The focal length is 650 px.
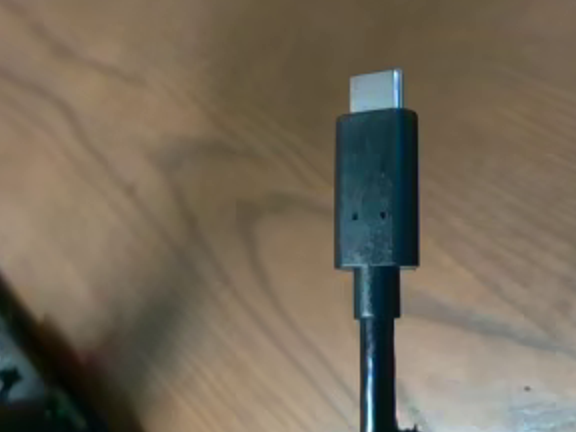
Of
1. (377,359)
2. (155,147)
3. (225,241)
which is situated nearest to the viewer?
(377,359)

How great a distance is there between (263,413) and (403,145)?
290mm

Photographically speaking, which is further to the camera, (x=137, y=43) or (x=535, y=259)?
(x=137, y=43)

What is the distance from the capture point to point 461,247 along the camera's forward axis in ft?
1.018

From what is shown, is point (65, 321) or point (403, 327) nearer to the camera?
point (403, 327)

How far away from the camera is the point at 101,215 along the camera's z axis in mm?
498

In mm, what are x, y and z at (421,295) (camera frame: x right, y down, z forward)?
(67, 39, 317)

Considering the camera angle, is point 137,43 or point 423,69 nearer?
point 423,69

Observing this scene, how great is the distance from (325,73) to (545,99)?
0.140 metres

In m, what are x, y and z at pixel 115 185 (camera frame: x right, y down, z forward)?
(-0.125, -0.022, 0.497)

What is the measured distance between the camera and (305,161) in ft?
1.271

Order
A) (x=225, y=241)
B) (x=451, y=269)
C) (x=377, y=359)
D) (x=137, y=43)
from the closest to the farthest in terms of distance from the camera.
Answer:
(x=377, y=359) < (x=451, y=269) < (x=225, y=241) < (x=137, y=43)

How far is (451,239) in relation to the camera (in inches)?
12.39

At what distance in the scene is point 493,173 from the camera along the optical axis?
31.0 cm

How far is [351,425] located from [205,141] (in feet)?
0.713

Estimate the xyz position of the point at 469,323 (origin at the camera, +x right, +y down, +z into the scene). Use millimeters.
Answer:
(86, 51, 298)

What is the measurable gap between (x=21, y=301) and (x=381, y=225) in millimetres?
498

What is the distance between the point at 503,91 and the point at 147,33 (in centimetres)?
30.5

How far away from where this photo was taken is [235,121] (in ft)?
1.422

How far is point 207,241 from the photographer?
1.383 ft

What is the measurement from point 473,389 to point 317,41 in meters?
0.231

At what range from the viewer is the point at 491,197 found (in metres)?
0.307

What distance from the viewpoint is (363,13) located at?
1.277 ft
